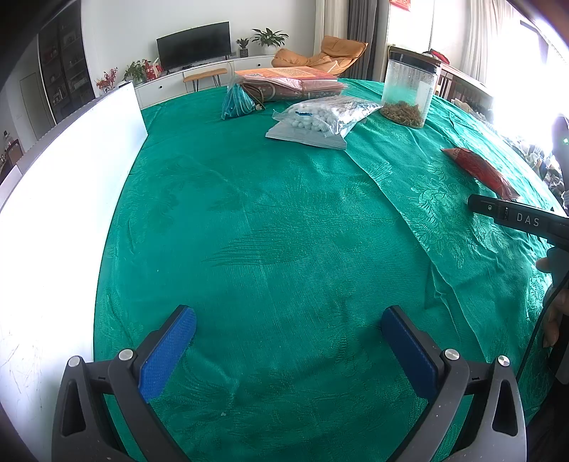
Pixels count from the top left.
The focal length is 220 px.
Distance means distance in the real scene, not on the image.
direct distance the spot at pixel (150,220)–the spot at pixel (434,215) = 23.6 cm
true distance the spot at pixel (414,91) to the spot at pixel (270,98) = 22.3 cm
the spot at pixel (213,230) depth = 14.5 cm
